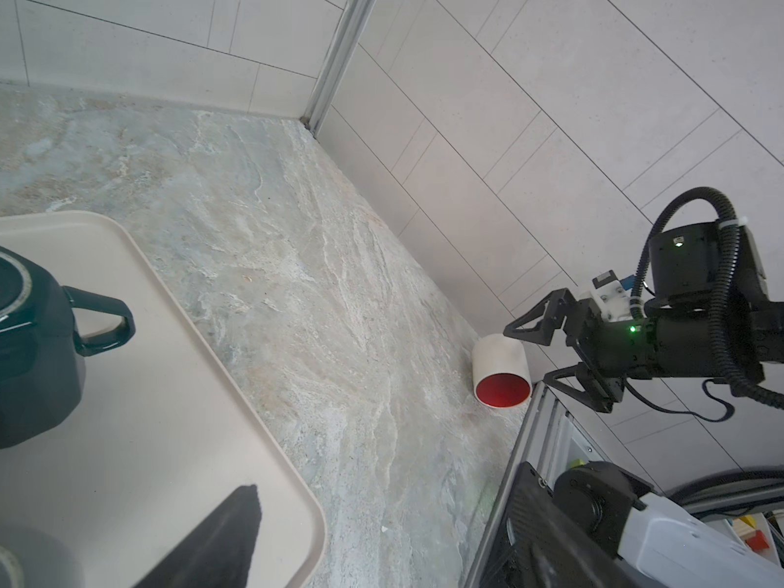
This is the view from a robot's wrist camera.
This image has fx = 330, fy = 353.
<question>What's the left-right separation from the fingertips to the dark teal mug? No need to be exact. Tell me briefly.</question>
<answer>Just about 192 mm left.</answer>
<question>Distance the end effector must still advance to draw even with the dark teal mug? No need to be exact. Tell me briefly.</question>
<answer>Still 78 mm.</answer>
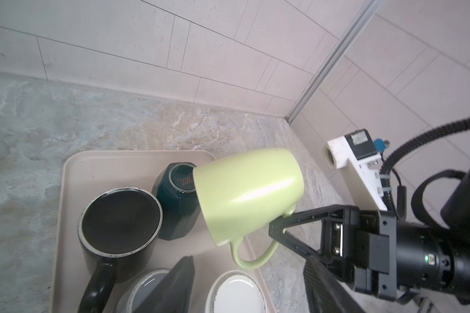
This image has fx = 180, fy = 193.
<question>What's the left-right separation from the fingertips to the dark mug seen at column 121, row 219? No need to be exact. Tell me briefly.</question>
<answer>Just about 143 mm left.</answer>
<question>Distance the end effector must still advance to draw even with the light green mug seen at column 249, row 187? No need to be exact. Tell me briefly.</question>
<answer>Still 77 mm.</answer>
